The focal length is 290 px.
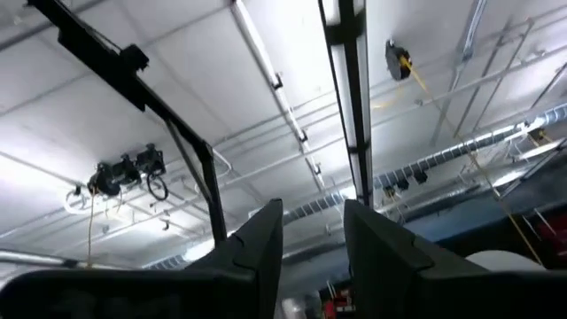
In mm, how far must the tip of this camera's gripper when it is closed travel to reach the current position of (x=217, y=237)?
879

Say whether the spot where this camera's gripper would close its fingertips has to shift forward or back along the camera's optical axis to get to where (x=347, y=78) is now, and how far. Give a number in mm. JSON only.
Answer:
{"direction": "forward", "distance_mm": 1336}

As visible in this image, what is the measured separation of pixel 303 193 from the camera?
142.77 inches

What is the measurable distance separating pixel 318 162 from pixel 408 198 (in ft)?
6.934

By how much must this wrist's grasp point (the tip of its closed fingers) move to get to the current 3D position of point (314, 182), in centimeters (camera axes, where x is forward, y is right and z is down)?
(335.3, 34.4, 23.2)

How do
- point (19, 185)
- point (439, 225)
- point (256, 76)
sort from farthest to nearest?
point (439, 225), point (19, 185), point (256, 76)

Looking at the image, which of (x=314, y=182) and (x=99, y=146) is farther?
(x=314, y=182)

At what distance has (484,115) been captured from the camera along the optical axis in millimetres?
3280

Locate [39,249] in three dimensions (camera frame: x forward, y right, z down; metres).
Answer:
(2.863, -2.476, 0.890)

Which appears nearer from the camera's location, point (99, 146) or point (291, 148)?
point (99, 146)

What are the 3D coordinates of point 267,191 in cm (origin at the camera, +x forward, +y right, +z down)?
(333.8, -19.3, 35.5)

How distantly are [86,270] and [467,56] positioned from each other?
9.675ft

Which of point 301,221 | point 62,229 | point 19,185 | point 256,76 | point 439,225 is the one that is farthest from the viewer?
point 439,225

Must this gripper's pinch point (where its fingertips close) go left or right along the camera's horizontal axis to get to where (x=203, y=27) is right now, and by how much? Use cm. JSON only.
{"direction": "left", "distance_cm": 46.6}

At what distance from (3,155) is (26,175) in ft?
0.746

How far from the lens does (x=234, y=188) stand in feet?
10.124

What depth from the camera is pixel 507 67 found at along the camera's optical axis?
261.3 cm

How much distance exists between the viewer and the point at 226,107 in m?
2.135

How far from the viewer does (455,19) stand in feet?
6.695

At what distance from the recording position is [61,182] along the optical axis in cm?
225.2

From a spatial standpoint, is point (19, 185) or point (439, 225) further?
point (439, 225)

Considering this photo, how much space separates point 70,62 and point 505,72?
11.230 ft

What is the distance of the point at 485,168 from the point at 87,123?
5.021 meters

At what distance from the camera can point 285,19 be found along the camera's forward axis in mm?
1684

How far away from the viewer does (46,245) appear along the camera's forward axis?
2.841m

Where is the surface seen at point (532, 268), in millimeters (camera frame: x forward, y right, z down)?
(526, 458, 198)

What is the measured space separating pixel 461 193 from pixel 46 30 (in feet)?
16.830
